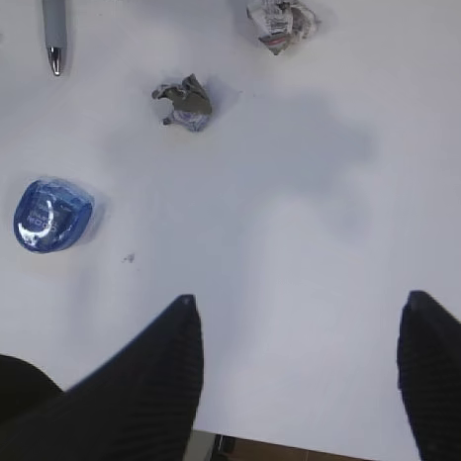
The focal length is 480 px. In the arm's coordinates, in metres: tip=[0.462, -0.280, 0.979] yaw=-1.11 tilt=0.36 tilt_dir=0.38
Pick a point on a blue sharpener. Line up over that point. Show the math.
Blue sharpener: at (48, 215)
Where the gripper would land: (282, 225)
Error right in the image ≈ -0.136 m
Error up in the image ≈ 0.009 m
Image right, in the arm's axes = (cos(yaw), sin(yaw)) = (cos(-1.11), sin(-1.11)) = (0.445, -0.896)
Image up, in the arm's axes = (-sin(yaw), cos(yaw)) = (0.896, 0.445)
Move = error right × image right + error up × image up = -0.136 × (0.445, -0.896) + 0.009 × (0.896, 0.445) = (-0.052, 0.126) m
Target = tip + move = (0.462, -0.280) + (-0.052, 0.126) = (0.410, -0.154) m
Length of the move = √((-0.052)² + 0.126²) = 0.136 m
Lined up before moving (within 0.02 m)? 0.136 ≥ 0.02, so no
